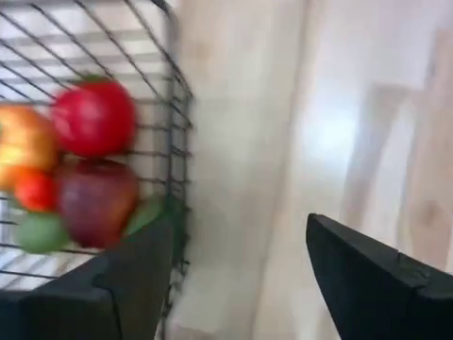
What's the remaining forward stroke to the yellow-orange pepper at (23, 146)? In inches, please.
About 5.7 inches along the axis.

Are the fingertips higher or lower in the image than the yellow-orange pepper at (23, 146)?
In the image, the fingertips appear lower than the yellow-orange pepper at (23, 146).

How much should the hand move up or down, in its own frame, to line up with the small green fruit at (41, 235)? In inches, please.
Go 3.2 inches down.

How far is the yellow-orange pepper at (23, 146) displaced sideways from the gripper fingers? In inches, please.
6.6 inches to the left, approximately.

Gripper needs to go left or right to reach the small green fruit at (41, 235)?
Hmm, left.

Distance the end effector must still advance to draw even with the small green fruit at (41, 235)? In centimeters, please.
It's 12.6 centimeters.

